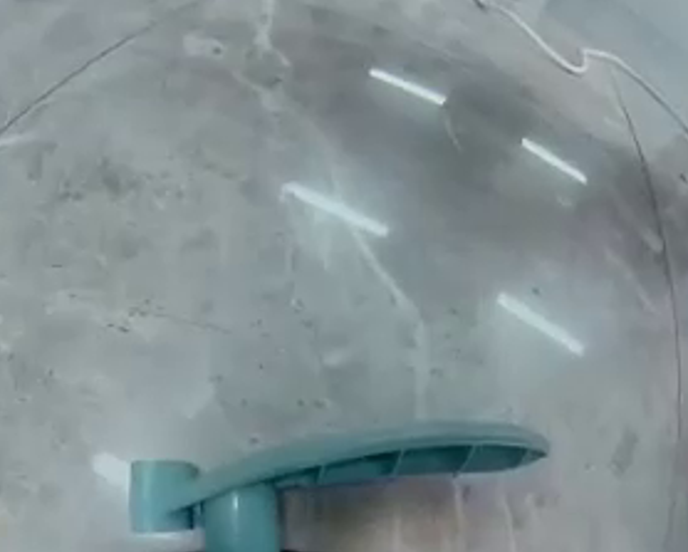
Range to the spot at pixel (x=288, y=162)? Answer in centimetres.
19.2 centimetres
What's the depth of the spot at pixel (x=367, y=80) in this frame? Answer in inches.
9.7 inches
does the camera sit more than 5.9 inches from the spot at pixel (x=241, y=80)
yep
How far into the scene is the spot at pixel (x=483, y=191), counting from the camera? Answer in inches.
8.7 inches
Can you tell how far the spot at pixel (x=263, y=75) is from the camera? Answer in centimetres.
22.6 centimetres
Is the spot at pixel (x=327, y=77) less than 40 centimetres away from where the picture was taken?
yep
